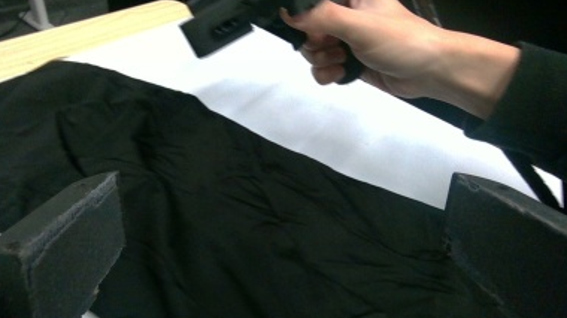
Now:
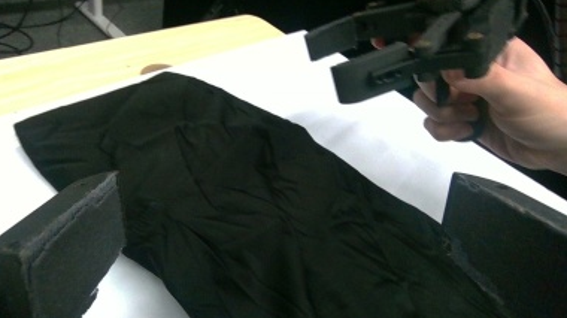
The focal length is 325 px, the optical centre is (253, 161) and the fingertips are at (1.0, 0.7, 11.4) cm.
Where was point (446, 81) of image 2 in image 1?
[290, 25]
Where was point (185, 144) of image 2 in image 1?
[67, 125]
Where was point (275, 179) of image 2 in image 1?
[160, 147]
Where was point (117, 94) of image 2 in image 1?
[0, 88]
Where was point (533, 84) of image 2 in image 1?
[372, 17]
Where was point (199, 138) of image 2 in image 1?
[80, 117]
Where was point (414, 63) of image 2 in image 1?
[246, 10]
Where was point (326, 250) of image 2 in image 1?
[205, 203]
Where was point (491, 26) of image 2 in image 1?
out of view
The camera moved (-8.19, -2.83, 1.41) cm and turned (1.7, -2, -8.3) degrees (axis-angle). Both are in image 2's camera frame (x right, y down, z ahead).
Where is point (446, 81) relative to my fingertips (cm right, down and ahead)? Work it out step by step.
Same point in image 1: (290, 25)
Lens distortion: small
Without the rotation = (290, 25) rotated by (-1.7, 2, 8.3) degrees = (319, 43)
Shift in x = 319 - 446 = -127 px
Pixels from centre = 319 - 253 = 66 px
Depth = (focal length · move right - pixels from centre · move ahead) / shift = (325 · (-8.19) - 66 · 1.41) / (-127) = (-2661.75 - 93.06) / (-127) = -2754.81 / (-127) = 21.7 cm
Right of the camera = (x - centre x) · depth / focal length = (446 - 253) · 21.7 / 325 = 12.9 cm
Down from the camera = (y - centre y) · depth / focal length = (81 - 161) · 21.7 / 325 = -5.3 cm
Offset = (right, down, depth) - fingertips = (12.9, -5.3, 21.7) - (1.0, 0.7, 11.4) = (11.9, -6.0, 10.3) cm
Would closing now pinch that exact spot? no
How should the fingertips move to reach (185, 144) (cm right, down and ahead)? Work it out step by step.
Same point in image 1: (67, 125)
Lens distortion: small
Without the rotation = (67, 125) rotated by (-1.7, 2, 8.3) degrees = (89, 110)
Shift in x = 89 - 185 = -96 px
Pixels from centre = 89 - 253 = -164 px
Depth = (focal length · move right - pixels from centre · move ahead) / shift = (325 · (-8.19) - (-164) · 1.41) / (-96) = (-2661.75 - (-231.24)) / (-96) = -2430.51 / (-96) = 25.3 cm
Right of the camera = (x - centre x) · depth / focal length = (185 - 253) · 25.3 / 325 = -5.3 cm
Down from the camera = (y - centre y) · depth / focal length = (144 - 161) · 25.3 / 325 = -1.3 cm
Offset = (right, down, depth) - fingertips = (-5.3, -1.3, 25.3) - (1.0, 0.7, 11.4) = (-6.3, -2.0, 13.9) cm
Would closing now pinch that exact spot? no
